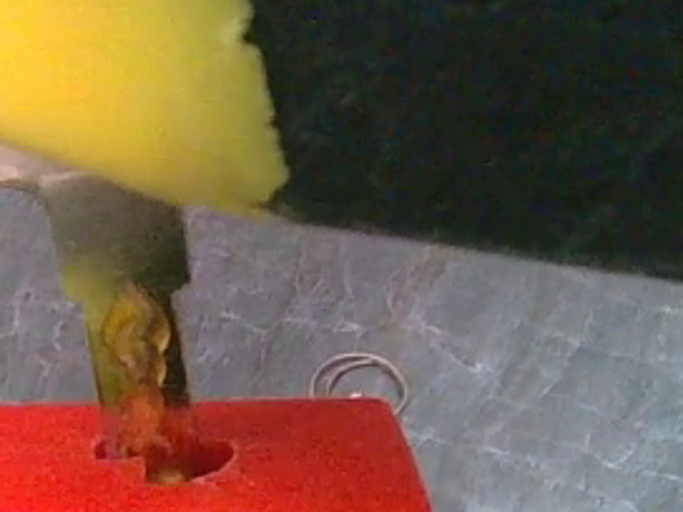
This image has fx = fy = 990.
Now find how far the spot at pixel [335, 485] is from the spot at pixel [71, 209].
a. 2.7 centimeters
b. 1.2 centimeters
a

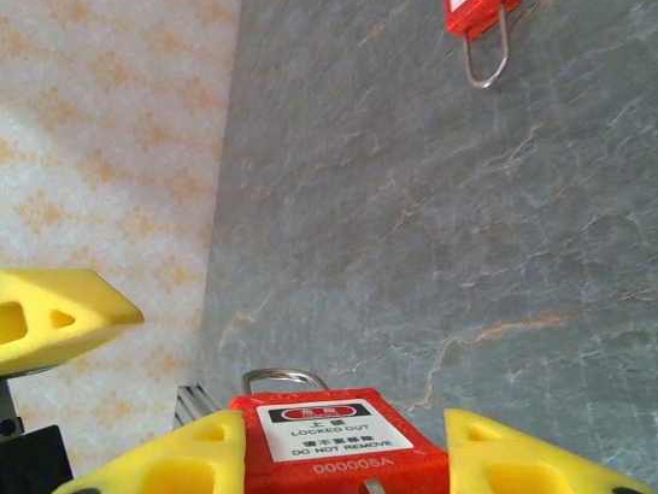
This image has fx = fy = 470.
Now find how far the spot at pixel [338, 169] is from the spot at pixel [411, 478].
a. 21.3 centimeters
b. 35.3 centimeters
b

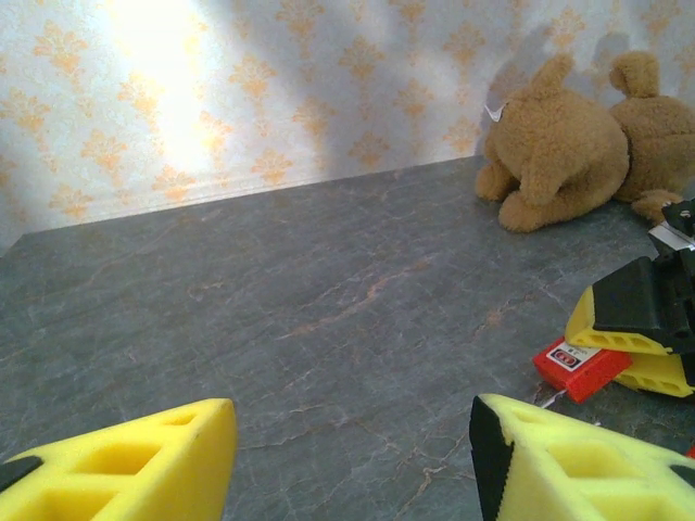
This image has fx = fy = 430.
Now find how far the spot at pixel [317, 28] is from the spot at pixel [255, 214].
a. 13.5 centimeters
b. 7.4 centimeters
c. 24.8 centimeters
c

